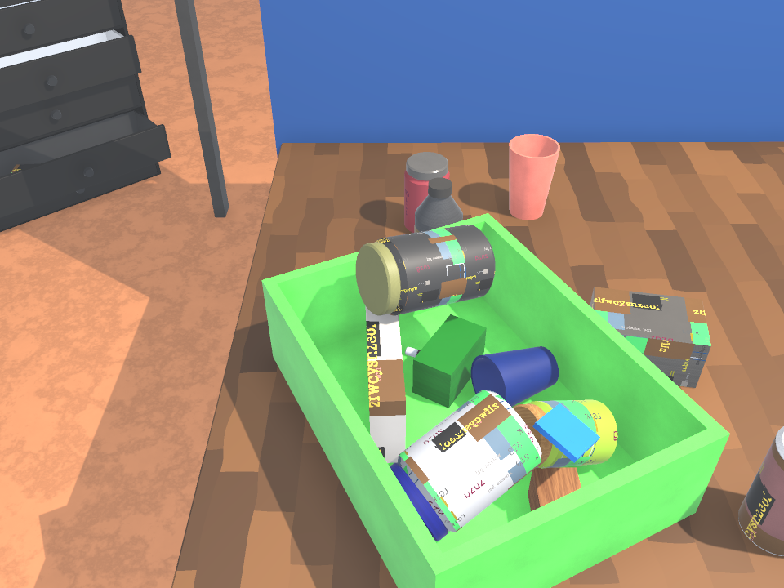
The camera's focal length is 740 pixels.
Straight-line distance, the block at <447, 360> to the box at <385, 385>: 11.2 cm.
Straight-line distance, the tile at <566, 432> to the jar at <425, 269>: 21.7 cm.
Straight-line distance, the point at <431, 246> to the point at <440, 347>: 12.3 cm.
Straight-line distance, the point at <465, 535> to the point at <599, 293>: 34.3 cm.
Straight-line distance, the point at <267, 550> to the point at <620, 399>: 38.7 cm.
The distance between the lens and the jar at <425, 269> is 77.4 cm.
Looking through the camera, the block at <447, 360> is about 82.3 cm away.
